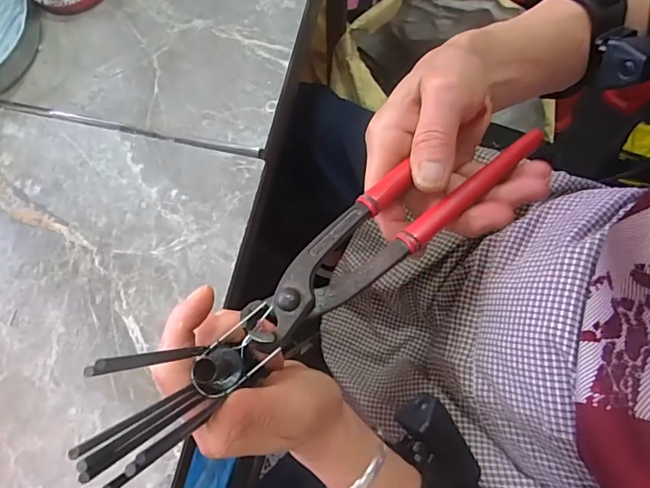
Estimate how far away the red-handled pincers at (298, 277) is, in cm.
24.5
